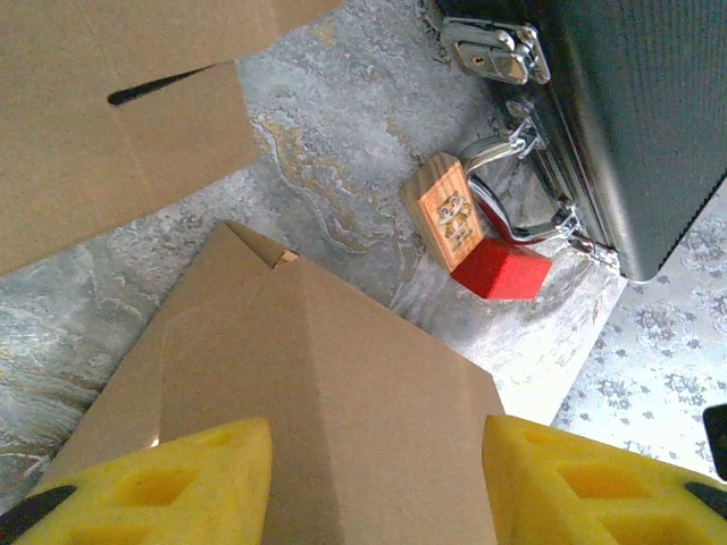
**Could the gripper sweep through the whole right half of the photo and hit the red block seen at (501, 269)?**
yes

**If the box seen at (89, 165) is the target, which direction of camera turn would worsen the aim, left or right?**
right

